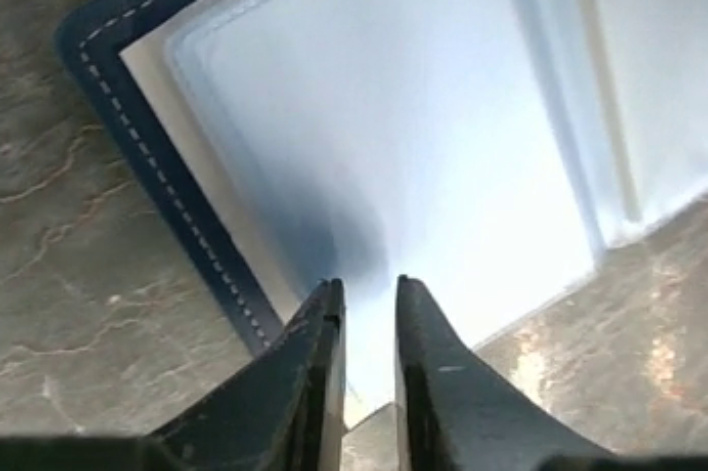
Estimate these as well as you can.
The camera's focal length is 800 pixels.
[request] How far are the tips of the gripper jaws from the card holder seen at (492,72)? Tell me briefly.
[reply] Close to 4.9 centimeters.
